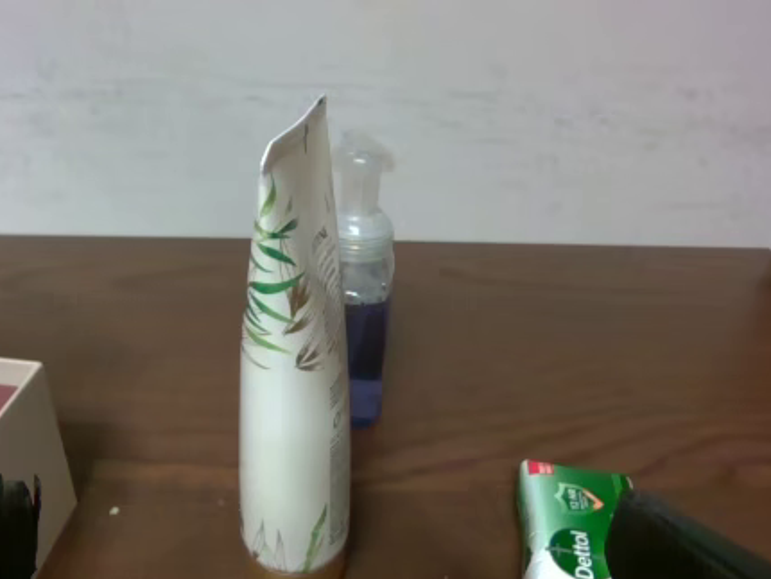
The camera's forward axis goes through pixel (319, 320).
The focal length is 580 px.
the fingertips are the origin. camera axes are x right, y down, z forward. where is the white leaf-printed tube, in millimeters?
(-8, -18, 107)
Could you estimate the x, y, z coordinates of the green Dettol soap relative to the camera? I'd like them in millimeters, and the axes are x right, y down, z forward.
(124, 88, 291)
